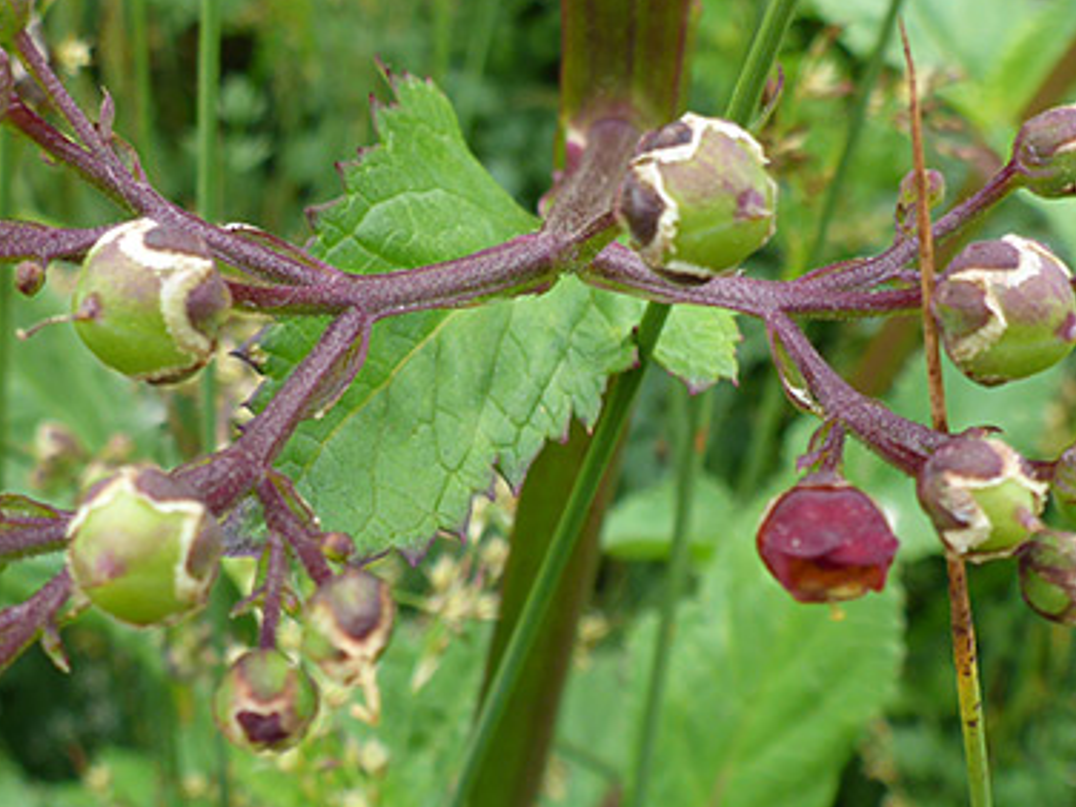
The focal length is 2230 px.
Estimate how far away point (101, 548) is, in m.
0.079
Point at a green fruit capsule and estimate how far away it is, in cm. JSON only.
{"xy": [696, 198], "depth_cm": 8.1}
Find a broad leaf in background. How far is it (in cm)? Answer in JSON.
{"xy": [456, 356], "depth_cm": 10.3}
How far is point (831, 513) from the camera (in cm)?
8.3
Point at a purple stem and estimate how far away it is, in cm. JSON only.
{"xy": [144, 193], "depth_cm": 9.2}
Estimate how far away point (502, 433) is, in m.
0.101
